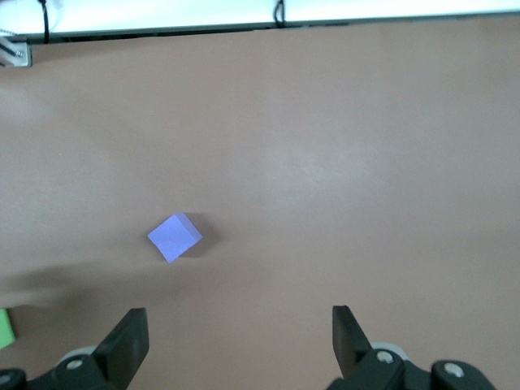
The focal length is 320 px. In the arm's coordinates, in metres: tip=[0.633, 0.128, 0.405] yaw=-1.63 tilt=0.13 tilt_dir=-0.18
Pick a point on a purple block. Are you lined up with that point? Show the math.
Purple block: pixel (175, 235)
Spot straight below the gripper: (250, 232)
Offset right in the image ~ -0.120 m
Offset up in the image ~ 0.005 m
Image right, in the arm's axes = (cos(yaw), sin(yaw)) = (cos(-1.63), sin(-1.63)) = (-0.059, -0.998)
Image up, in the arm's axes = (-sin(yaw), cos(yaw)) = (0.998, -0.059)
Move = offset right * image right + offset up * image up = -0.120 * (-0.059, -0.998) + 0.005 * (0.998, -0.059) = (0.012, 0.119) m
New position = tip + move = (0.633, 0.128) + (0.012, 0.119) = (0.645, 0.247) m
Length of the move = sqrt(0.012**2 + 0.119**2) = 0.120 m
Lined up (within 0.02 m)? 0.120 >= 0.02, so no
